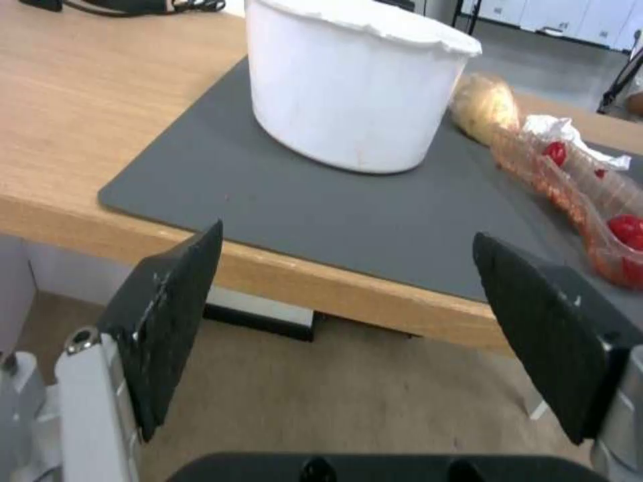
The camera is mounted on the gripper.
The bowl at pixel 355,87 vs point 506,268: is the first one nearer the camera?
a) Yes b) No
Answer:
b)
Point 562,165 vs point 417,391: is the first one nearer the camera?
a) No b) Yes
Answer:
b)
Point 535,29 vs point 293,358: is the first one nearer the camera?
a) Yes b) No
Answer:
b)
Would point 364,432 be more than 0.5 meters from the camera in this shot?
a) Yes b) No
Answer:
a)
